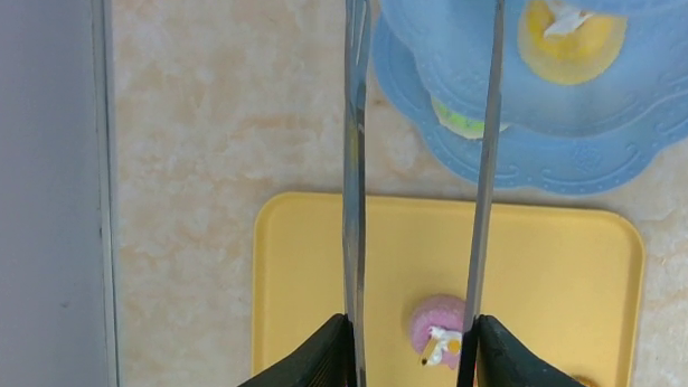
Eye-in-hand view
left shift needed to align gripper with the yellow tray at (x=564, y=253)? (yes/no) no
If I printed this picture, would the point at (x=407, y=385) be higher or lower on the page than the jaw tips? lower
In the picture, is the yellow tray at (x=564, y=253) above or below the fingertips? above
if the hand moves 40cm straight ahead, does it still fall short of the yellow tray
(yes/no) no
